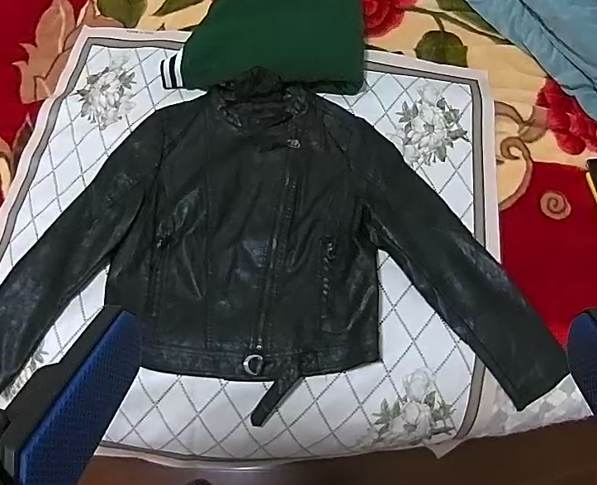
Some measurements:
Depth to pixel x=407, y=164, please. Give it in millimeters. 810
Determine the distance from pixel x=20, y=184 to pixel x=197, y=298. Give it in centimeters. 40
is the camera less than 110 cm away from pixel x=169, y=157 yes
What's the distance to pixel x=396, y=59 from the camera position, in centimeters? 90
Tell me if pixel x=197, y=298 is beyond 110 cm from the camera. no
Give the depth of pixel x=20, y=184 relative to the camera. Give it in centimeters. 81
